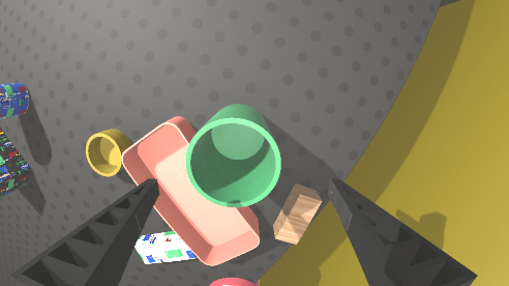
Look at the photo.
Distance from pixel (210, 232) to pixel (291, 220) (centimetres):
11.6
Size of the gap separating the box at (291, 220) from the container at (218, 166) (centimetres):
6.2
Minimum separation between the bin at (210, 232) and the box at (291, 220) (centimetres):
2.1
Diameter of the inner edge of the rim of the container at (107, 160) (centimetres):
4.7
